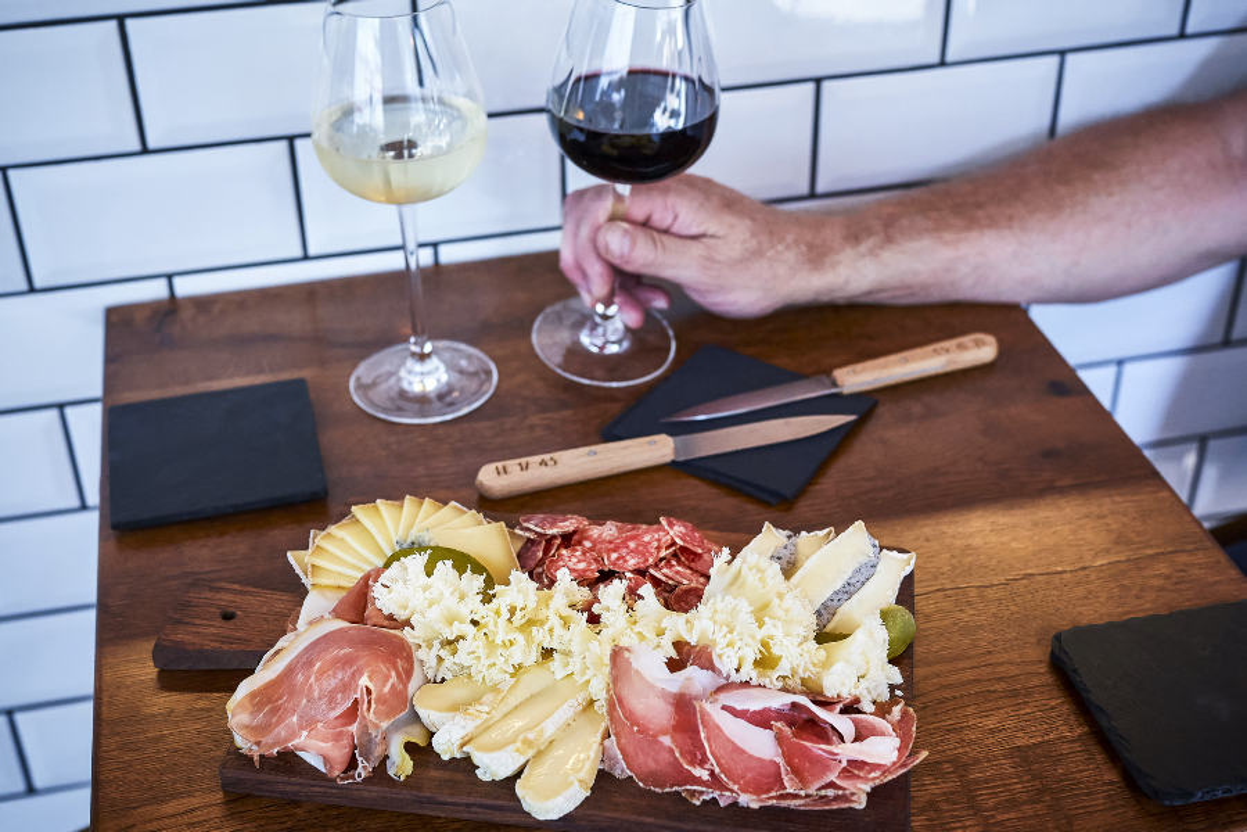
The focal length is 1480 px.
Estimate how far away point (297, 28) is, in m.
0.860
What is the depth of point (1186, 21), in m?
1.003
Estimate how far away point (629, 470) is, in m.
0.787
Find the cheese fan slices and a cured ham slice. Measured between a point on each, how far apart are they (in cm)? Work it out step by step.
Cheese fan slices: pixel (401, 533), depth ≈ 68.3 cm
Cured ham slice: pixel (326, 695), depth ≈ 59.3 cm
Offset across the image ≈ 6.0 cm
Depth offset = 68.3 - 59.3 = 9.0 cm
Distance = sqrt(offset across the image^2 + depth offset^2) = sqrt(6.0^2 + 9.0^2) = 10.8 cm
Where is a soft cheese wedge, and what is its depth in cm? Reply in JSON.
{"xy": [525, 730], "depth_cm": 59.4}
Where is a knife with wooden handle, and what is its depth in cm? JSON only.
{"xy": [643, 455], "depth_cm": 78.5}
